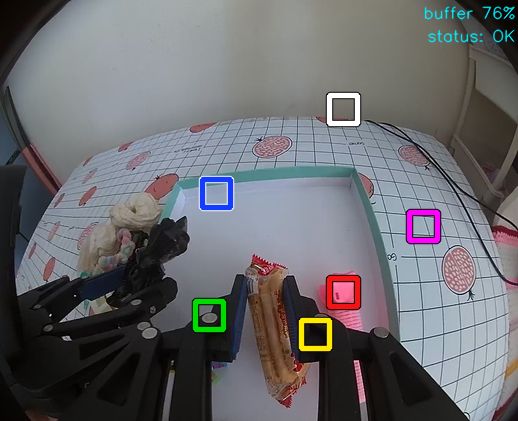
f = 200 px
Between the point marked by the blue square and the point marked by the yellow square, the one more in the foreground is the point marked by the yellow square.
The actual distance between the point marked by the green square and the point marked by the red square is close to 102 millimetres.
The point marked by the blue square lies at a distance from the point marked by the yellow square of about 218 millimetres.
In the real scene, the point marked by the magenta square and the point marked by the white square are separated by 331 millimetres, point to point.
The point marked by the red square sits 135 millimetres from the camera.
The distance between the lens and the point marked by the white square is 373 millimetres.
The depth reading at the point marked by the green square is 77 millimetres.
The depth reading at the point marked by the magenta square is 184 millimetres.
